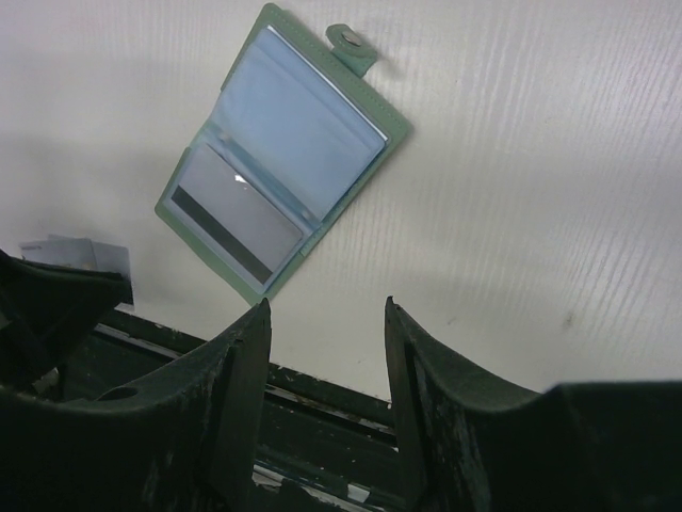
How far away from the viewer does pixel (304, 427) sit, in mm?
Around 307 millimeters.

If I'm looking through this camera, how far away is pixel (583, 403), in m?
0.033 meters or so.

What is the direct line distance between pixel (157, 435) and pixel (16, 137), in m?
I'd say 0.370 meters.

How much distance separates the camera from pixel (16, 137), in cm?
The depth is 32.3 centimeters.

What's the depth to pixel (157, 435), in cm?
Around 5.9 centimeters.

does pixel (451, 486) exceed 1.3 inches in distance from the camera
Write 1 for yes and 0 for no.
1

